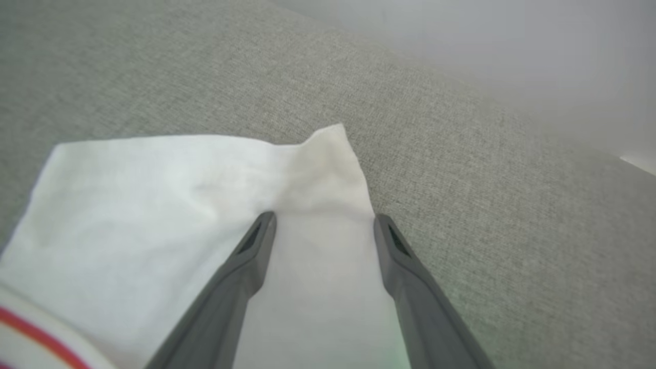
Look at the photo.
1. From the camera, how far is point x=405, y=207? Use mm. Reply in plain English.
Point x=405, y=207 has a depth from the camera of 124 mm.
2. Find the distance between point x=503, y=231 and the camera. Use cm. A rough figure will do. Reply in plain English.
Seen from the camera, point x=503, y=231 lies at a depth of 13 cm.
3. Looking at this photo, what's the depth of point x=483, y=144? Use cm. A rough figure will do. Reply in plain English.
The estimated depth of point x=483, y=144 from the camera is 15 cm.
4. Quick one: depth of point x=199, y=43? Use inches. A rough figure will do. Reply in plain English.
Point x=199, y=43 is at a depth of 6 in.
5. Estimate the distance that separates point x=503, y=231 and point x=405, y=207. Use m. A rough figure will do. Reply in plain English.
As the crow flies, point x=503, y=231 to point x=405, y=207 is 0.05 m.
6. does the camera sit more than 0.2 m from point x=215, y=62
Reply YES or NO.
NO
